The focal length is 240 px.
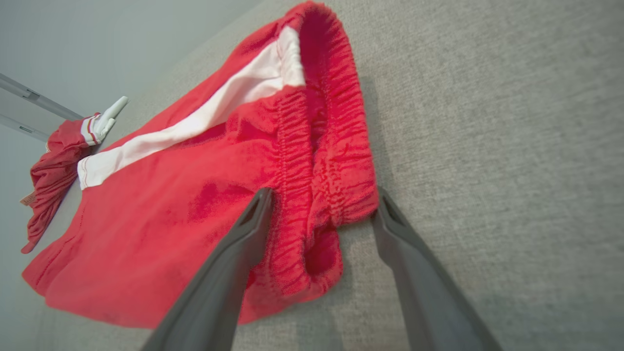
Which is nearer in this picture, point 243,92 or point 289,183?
point 289,183

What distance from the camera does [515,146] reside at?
8.0 centimetres

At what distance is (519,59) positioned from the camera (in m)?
0.089

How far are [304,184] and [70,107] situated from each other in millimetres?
1099

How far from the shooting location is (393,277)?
8.4 centimetres

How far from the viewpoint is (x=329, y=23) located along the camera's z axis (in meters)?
0.104

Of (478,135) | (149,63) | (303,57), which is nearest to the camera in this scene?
(478,135)

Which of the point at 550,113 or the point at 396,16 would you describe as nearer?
the point at 550,113

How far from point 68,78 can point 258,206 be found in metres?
0.974

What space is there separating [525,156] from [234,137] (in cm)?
12.3

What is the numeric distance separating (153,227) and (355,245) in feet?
0.403

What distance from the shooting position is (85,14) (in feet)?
1.757

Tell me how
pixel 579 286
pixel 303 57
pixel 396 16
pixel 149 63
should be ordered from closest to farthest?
pixel 579 286, pixel 303 57, pixel 396 16, pixel 149 63

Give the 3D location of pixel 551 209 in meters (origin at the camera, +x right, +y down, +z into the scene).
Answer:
(0.071, 0.011, 0.069)

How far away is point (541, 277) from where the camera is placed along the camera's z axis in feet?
0.214

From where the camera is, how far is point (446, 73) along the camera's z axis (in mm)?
102

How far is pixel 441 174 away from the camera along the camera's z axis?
8.8cm

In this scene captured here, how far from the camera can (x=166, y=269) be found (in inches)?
4.69

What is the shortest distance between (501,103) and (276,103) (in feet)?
0.292

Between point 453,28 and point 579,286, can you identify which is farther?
point 453,28

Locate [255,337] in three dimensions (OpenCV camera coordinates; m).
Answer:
(-0.025, 0.070, 0.102)

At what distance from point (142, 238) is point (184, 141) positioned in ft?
0.220

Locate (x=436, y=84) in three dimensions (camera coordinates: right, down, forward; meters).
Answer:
(0.053, -0.038, 0.102)
